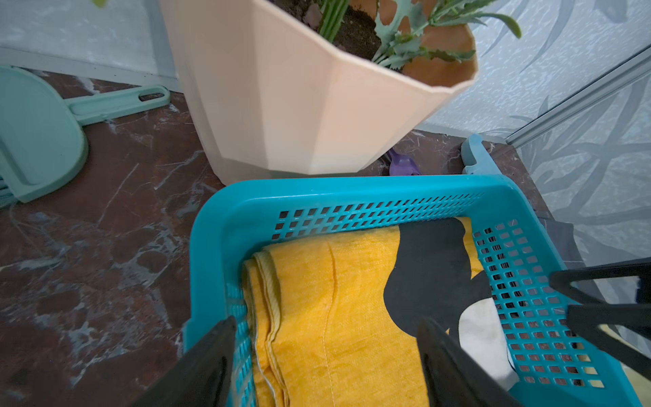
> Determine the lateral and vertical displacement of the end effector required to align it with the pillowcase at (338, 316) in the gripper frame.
Right 1.2 centimeters / down 7.8 centimeters.
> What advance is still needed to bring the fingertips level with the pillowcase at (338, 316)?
6.7 centimeters.
